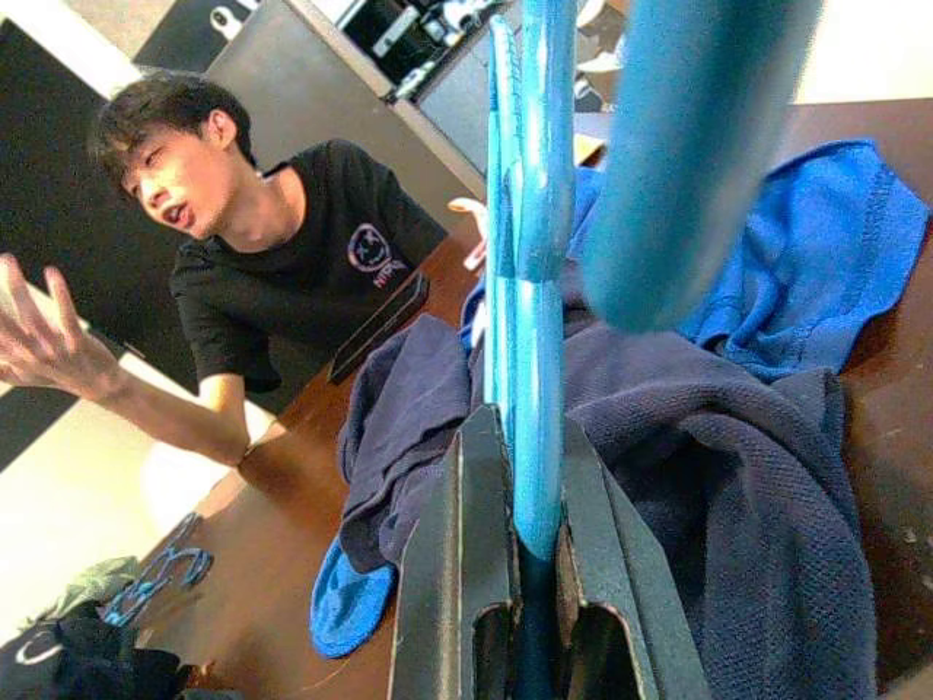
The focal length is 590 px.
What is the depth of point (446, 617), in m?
0.064
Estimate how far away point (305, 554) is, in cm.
47.1
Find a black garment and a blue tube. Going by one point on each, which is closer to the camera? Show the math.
Black garment: pixel (309, 290), depth ≈ 97.9 cm
Blue tube: pixel (715, 66), depth ≈ 4.9 cm
Compare the depths: 4.9 < 97.9
Answer: blue tube
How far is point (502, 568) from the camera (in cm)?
6.8
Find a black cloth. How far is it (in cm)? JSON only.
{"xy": [76, 656], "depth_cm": 44.5}
